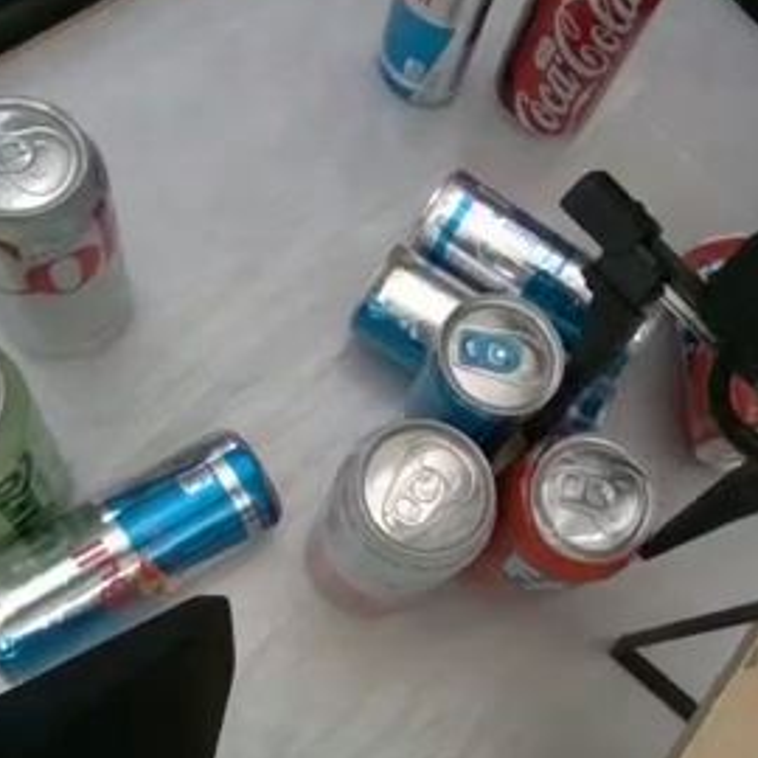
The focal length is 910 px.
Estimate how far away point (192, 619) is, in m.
0.098
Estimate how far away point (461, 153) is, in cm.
54.4
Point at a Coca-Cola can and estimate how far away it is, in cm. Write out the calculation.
Location: (588, 40)
Edges: (522, 18), (627, 57)
Size in pixels = sqrt((627 - 522)^2 + (57 - 18)^2) = 112 px
Physical size: about 6.2 cm
Depth = focal length * physical size / size in pixels = 910 * 6.2 / 112 = 50.4 cm
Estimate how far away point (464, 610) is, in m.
0.469
